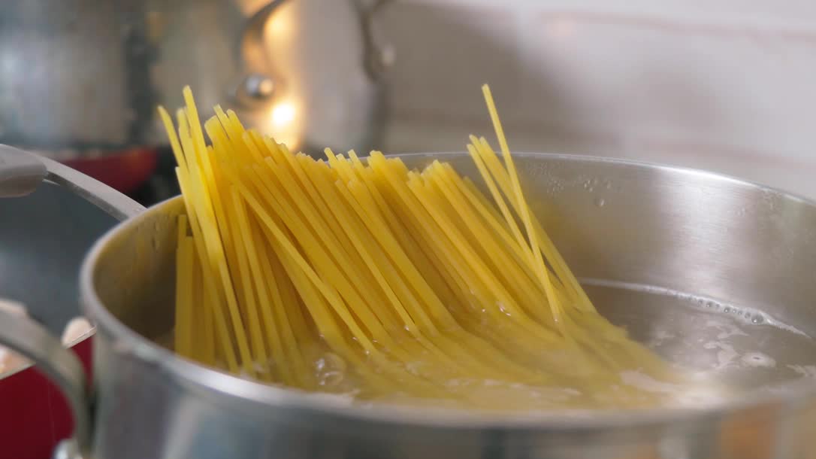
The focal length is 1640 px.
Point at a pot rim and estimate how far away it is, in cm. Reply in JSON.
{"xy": [512, 417], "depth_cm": 38.8}
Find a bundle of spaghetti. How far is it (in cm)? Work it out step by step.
Pixel: (379, 274)
Edge pixels: (182, 220), (672, 374)
Span in pixels = √((672 − 182)² + (374 − 220)²) = 514 px
Physical span ≈ 17.0 cm
Depth = focal length × physical span ÷ span in pixels = 1640 × 17.0 ÷ 514 = 54.2 cm
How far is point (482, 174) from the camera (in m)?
0.574
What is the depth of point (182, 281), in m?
0.517
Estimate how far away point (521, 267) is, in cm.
58.0
